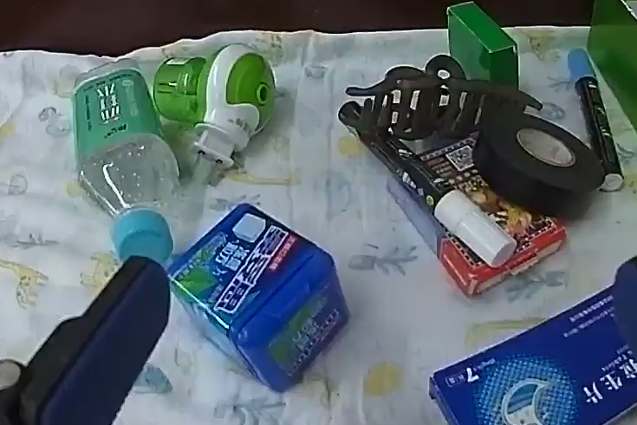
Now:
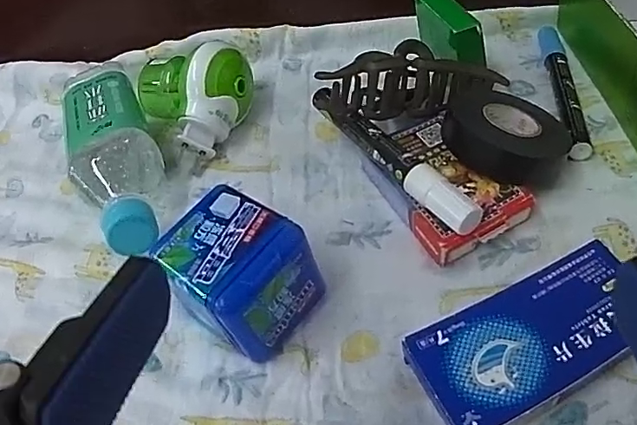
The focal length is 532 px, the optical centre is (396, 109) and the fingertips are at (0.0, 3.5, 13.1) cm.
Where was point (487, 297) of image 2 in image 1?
[517, 334]
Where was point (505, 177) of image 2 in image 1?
[537, 207]
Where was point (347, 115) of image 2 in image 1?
[375, 133]
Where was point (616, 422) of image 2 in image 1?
out of view
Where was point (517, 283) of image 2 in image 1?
[549, 320]
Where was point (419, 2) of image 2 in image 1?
[451, 16]
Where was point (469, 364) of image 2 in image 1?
[498, 403]
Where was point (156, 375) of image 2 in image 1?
[167, 397]
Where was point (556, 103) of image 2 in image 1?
[587, 130]
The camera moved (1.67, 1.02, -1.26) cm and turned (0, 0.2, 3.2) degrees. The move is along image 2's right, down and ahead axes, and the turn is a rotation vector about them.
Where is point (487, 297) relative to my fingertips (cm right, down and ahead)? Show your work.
Match in image 1: (517, 334)
Lens distortion: too large to triangulate
Estimated depth ≈ 22.1 cm
Right of the camera ≈ 4.0 cm
Down from the camera ≈ 8.3 cm
From the fingertips = (right, down, depth) - fingertips = (4.0, 8.3, 22.1) - (0.0, 3.5, 13.1) = (4.0, 4.8, 9.0) cm
Between the fingers? no
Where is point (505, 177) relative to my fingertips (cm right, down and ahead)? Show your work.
Match in image 1: (537, 207)
Lens distortion: too large to triangulate
Estimated depth ≈ 27.4 cm
Right of the camera ≈ 5.8 cm
Down from the camera ≈ 3.6 cm
From the fingertips = (right, down, depth) - fingertips = (5.8, 3.6, 27.4) - (0.0, 3.5, 13.1) = (5.8, 0.1, 14.3) cm
Between the fingers? no
